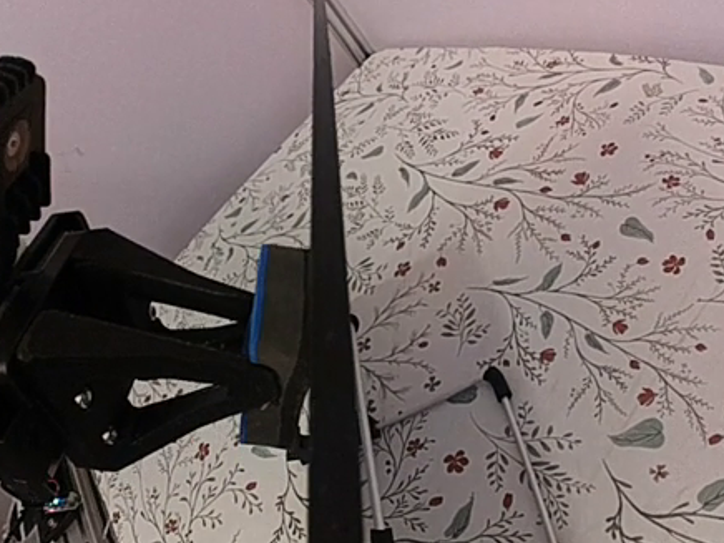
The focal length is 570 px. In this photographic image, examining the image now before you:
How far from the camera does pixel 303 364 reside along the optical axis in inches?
6.67

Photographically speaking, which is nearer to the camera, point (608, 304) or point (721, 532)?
point (721, 532)

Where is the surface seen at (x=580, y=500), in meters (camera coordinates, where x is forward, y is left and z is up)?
(0.292, -0.127, -0.130)

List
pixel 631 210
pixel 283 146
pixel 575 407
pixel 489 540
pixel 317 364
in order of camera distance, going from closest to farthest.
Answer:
pixel 317 364 < pixel 489 540 < pixel 575 407 < pixel 631 210 < pixel 283 146

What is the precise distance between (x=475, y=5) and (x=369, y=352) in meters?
0.46

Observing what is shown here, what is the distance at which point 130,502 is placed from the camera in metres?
0.50

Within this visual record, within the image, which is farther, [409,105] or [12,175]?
[409,105]

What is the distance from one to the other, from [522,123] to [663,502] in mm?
388

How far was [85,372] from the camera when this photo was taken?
0.518 feet

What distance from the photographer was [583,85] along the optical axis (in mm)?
526

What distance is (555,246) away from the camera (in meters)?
0.42

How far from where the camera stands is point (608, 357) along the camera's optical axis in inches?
13.39

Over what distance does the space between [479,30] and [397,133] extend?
7.36 inches

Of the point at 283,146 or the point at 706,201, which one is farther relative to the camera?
the point at 283,146

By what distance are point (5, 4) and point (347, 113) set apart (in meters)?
0.50

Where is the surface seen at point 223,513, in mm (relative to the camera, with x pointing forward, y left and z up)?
(432, 114, -202)

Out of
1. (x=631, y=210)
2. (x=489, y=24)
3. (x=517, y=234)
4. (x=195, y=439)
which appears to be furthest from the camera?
(x=489, y=24)

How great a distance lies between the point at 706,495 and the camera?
252 mm

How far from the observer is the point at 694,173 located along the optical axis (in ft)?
1.26

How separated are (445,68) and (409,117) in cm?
9.5

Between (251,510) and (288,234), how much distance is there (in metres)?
0.33

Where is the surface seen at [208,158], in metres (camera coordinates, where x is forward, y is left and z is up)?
(0.828, 0.232, 0.172)

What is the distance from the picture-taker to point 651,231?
0.38 meters
